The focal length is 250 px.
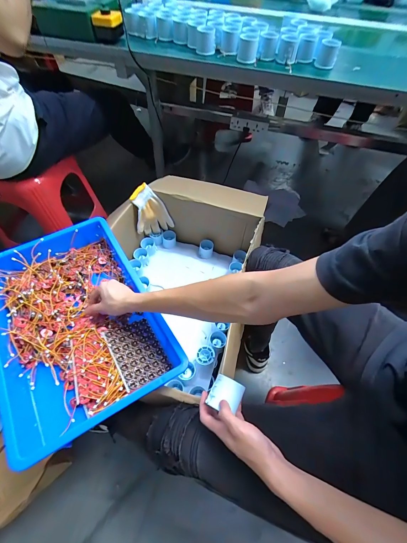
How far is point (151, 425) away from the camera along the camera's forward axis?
460 mm

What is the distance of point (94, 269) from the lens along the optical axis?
61.5cm

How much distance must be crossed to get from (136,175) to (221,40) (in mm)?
679

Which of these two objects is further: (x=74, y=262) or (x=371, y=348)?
(x=74, y=262)

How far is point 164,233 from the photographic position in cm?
94.5

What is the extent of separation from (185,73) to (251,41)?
0.671 ft

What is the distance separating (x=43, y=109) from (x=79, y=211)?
0.564 meters

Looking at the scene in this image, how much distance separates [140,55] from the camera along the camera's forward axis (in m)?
0.706

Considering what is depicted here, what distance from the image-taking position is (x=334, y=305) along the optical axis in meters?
0.291

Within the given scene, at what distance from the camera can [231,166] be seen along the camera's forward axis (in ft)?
5.412

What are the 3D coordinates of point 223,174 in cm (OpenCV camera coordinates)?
(13.3, -65.3, 166.3)

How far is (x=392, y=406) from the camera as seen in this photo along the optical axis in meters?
0.356

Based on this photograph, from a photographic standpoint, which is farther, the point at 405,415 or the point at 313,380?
the point at 313,380

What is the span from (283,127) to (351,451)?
1.132 m

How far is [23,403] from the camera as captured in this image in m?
0.447

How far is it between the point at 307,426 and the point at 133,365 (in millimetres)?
319

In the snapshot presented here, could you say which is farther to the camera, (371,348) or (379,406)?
(371,348)

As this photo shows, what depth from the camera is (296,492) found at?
312mm

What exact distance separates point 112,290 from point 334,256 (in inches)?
15.89

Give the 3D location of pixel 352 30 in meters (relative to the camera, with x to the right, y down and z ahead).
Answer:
(0.619, -1.006, 1.033)

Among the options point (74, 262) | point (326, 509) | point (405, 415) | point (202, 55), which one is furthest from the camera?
point (202, 55)

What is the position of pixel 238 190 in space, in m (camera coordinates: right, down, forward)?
(0.128, -0.294, 0.905)

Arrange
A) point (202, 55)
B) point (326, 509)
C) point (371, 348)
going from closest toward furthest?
1. point (326, 509)
2. point (371, 348)
3. point (202, 55)
